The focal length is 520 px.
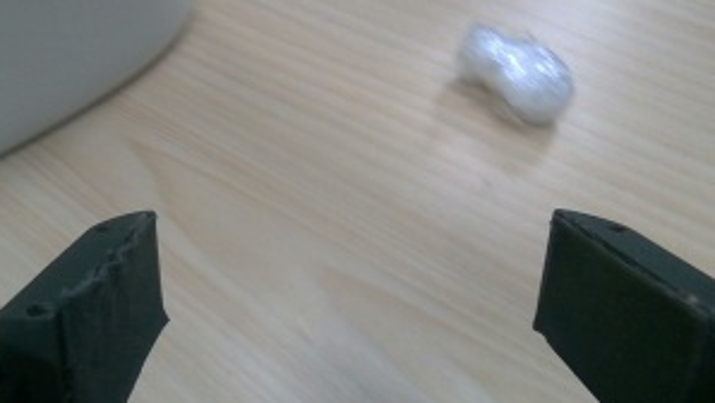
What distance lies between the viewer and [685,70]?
24.9 centimetres

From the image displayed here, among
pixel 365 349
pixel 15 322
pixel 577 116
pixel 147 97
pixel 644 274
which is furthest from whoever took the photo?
pixel 577 116

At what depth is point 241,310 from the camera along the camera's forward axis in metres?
0.152

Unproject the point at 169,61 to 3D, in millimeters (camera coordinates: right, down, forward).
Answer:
(-80, -59, 213)

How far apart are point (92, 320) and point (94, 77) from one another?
0.483 ft

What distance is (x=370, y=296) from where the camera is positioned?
6.32 inches

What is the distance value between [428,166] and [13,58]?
0.475 feet

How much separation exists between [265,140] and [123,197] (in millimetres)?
55

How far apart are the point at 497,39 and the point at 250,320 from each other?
0.145 m

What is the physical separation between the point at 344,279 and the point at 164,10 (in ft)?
0.420

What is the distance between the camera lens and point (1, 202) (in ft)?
0.534

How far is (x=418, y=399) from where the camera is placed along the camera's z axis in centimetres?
14.5

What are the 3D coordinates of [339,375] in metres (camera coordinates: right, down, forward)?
(-0.005, 0.048, 0.145)

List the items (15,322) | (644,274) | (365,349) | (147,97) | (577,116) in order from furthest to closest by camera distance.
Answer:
(577,116) > (147,97) > (365,349) > (644,274) > (15,322)

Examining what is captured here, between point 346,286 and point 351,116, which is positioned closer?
point 346,286

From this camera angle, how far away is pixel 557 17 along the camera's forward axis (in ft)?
0.862

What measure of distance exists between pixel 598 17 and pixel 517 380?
0.195m

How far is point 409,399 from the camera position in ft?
0.473

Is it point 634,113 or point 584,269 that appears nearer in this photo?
point 584,269

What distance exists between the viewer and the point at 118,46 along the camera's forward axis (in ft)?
0.610

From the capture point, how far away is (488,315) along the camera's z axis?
16.2 centimetres

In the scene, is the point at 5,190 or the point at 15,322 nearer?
the point at 15,322

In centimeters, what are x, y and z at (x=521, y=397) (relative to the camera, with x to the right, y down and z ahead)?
(4.5, 5.4, 14.9)
